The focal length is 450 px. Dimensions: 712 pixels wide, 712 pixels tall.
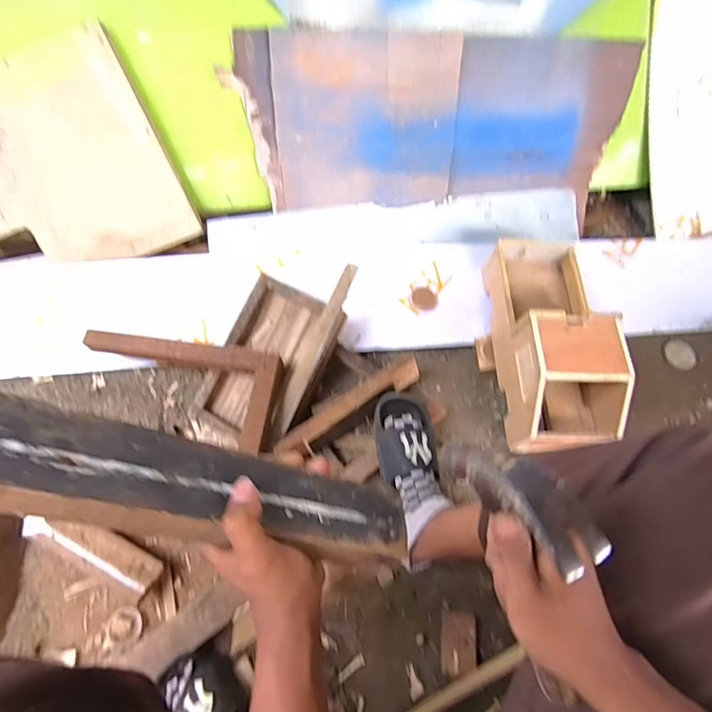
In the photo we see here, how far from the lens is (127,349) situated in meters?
0.822

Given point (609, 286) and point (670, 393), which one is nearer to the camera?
point (670, 393)

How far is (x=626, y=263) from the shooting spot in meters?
1.021

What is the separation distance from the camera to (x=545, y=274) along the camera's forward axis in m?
0.916

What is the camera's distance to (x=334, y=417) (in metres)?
0.812

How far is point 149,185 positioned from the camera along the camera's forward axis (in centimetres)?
91.7

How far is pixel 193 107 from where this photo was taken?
0.913m

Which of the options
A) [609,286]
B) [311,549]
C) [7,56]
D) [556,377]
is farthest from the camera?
[609,286]

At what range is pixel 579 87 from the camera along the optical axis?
967 millimetres

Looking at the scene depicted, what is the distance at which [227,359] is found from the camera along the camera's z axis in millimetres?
812

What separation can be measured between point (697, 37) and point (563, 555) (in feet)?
3.917

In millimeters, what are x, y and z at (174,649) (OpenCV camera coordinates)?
(-270, 437, 671)

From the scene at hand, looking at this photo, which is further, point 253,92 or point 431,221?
point 431,221

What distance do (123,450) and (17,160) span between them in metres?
0.898

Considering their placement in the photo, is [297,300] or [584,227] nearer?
[297,300]

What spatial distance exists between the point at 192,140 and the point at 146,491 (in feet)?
2.871

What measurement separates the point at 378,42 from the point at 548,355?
69.3 centimetres

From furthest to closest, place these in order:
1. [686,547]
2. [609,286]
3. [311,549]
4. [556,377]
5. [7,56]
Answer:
[609,286] → [7,56] → [556,377] → [686,547] → [311,549]

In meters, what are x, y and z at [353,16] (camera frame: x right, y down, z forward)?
(-0.005, -0.653, 0.866)

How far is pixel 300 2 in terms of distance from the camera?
2.774 ft

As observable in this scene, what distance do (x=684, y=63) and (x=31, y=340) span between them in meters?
1.486

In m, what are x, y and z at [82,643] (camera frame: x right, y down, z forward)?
(-0.430, 0.452, 0.708)

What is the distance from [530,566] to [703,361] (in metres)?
0.901
